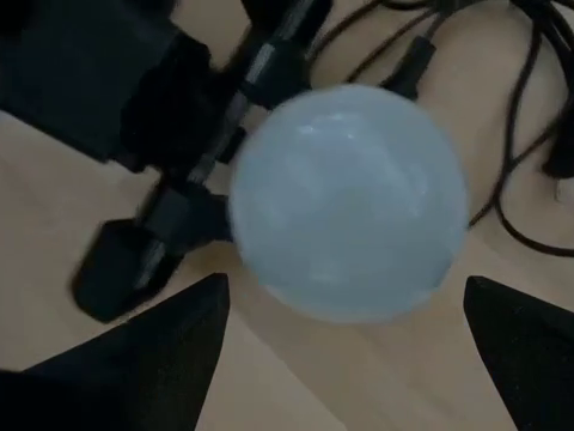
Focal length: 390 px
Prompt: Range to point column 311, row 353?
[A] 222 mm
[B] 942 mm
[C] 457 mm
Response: [A] 222 mm

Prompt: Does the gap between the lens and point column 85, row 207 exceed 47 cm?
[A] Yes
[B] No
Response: [B] No

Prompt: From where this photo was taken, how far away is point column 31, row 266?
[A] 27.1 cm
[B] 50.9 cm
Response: [A] 27.1 cm

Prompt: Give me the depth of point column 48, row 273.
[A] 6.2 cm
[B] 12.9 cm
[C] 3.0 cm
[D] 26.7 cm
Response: [D] 26.7 cm

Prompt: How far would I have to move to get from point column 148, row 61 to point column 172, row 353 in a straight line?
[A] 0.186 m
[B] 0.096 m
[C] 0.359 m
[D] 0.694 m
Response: [B] 0.096 m

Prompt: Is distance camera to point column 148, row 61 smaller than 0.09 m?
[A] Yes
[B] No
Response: [B] No

